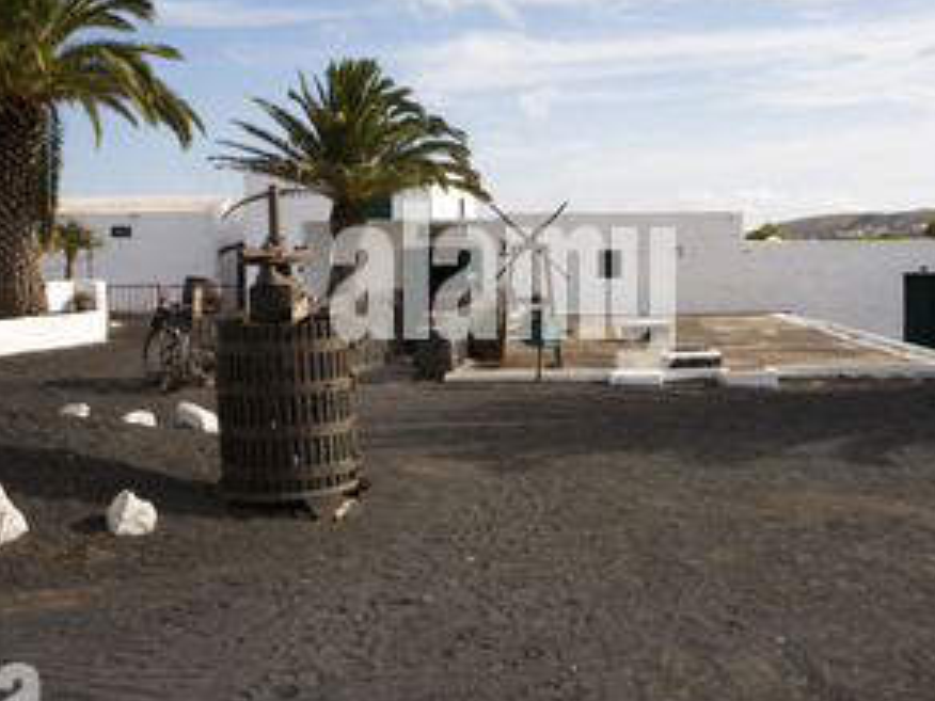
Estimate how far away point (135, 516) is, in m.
6.145
